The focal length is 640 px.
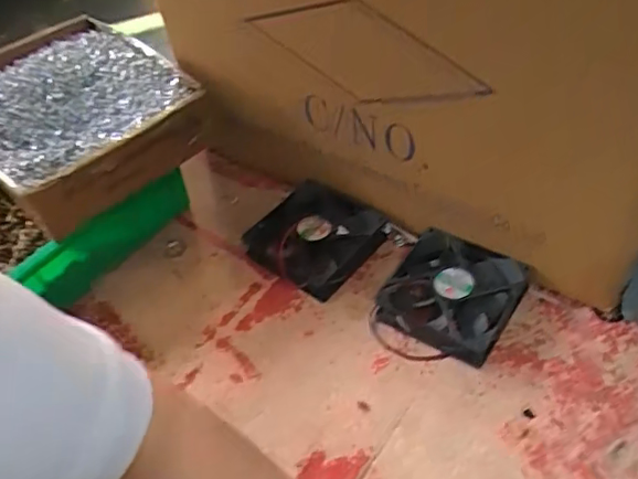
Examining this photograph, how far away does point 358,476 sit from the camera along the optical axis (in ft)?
1.39

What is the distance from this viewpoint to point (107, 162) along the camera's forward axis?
483 millimetres

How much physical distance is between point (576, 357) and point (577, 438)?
6.5 centimetres

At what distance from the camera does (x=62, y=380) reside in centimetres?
21.4

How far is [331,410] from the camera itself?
0.46 m

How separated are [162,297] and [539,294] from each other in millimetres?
311

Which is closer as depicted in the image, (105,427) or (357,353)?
(105,427)

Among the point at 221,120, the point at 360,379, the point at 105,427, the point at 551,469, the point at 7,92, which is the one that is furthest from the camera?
the point at 7,92

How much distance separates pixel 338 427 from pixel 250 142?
10.59 inches

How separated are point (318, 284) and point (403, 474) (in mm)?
162

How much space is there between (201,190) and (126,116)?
0.10 m

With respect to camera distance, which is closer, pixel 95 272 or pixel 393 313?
pixel 393 313

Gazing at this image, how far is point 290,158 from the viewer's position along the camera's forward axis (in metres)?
0.60

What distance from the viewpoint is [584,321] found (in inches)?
19.28

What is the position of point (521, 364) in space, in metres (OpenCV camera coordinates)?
(0.149, 0.092, 0.469)

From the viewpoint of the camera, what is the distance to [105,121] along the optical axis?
57.5cm

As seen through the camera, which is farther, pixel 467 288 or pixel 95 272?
pixel 95 272

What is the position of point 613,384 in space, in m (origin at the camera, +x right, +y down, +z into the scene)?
(0.209, 0.103, 0.451)

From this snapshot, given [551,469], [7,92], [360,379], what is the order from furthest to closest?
[7,92]
[360,379]
[551,469]

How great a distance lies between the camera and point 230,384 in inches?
19.02

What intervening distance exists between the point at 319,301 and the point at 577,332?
7.93 inches

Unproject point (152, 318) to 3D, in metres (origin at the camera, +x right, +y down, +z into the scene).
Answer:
(-0.136, 0.065, 0.521)

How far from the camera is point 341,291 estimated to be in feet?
1.75
